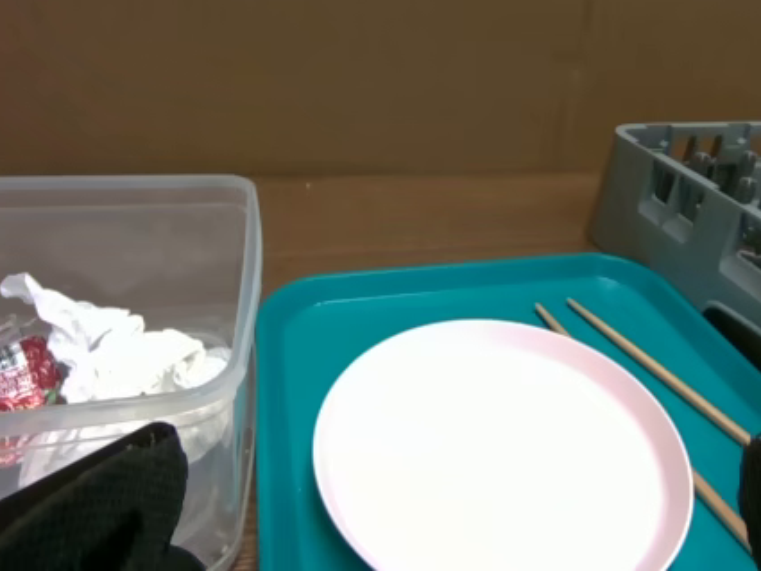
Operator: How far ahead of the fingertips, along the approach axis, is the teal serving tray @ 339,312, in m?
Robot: around 0.270 meters
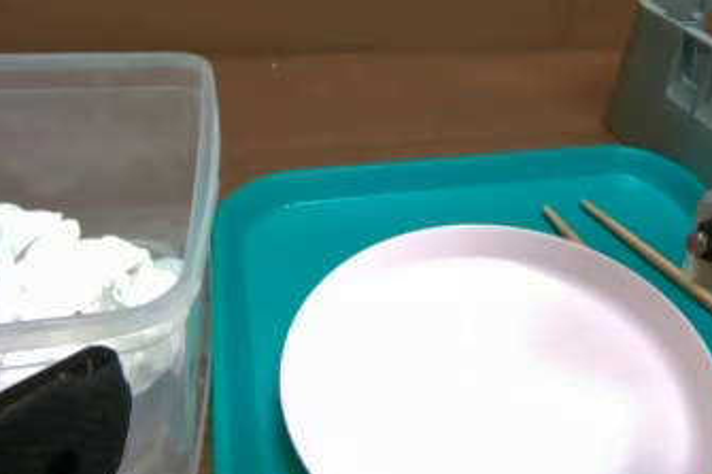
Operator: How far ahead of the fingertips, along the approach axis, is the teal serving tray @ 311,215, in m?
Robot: around 0.270 meters
